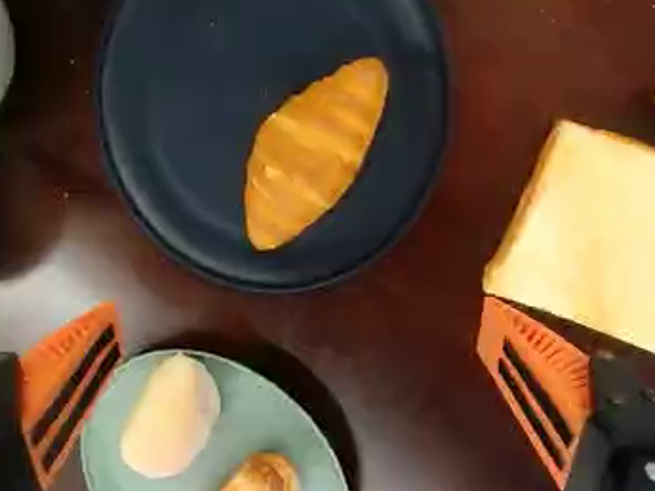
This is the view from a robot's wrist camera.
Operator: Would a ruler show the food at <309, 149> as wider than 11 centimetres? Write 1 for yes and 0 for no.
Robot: 0
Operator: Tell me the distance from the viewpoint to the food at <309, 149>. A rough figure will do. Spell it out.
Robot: Twenty-eight centimetres.
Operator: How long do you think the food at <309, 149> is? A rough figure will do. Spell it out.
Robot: Thirteen centimetres.
